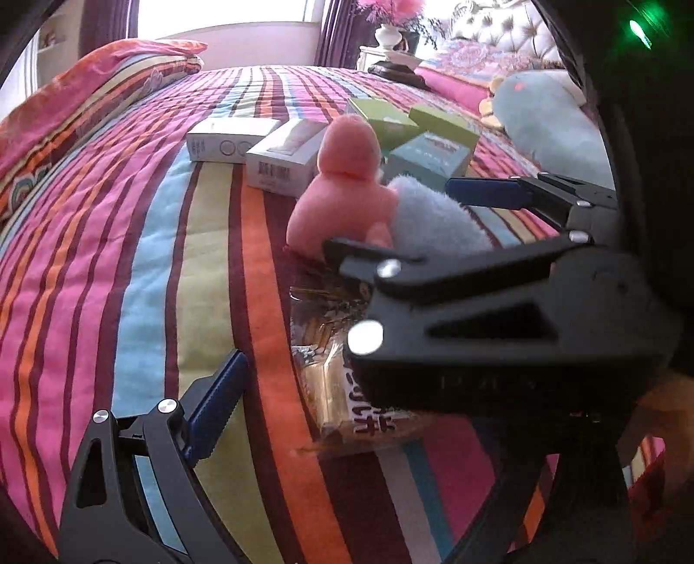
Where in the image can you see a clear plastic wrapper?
[322,347]

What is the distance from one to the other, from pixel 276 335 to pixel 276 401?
0.03m

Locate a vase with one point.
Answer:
(390, 34)

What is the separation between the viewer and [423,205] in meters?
0.11

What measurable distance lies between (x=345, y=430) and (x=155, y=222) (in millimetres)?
176

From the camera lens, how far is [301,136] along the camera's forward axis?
18.8 centimetres

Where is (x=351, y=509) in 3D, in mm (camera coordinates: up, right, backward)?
(-87, 2, -75)

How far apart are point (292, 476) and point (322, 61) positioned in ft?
8.31

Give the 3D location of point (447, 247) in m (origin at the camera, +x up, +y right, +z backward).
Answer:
(0.015, 0.042, -0.105)

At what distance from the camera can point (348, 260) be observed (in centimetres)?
9.4

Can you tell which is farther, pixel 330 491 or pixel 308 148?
pixel 308 148

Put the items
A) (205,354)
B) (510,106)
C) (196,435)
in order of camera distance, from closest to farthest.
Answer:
(196,435) < (205,354) < (510,106)

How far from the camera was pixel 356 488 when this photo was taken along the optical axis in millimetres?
81

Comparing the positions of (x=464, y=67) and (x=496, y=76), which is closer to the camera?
(x=496, y=76)

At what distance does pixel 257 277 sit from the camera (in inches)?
5.35

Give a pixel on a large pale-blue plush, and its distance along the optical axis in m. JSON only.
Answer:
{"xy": [547, 116], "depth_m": 0.406}

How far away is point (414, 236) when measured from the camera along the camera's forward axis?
0.10 metres

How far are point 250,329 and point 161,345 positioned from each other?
47 mm

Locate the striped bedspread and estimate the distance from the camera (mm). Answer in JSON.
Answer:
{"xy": [130, 260], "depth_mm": 127}

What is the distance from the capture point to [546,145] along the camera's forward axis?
0.41 m

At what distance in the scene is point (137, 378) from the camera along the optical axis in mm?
89
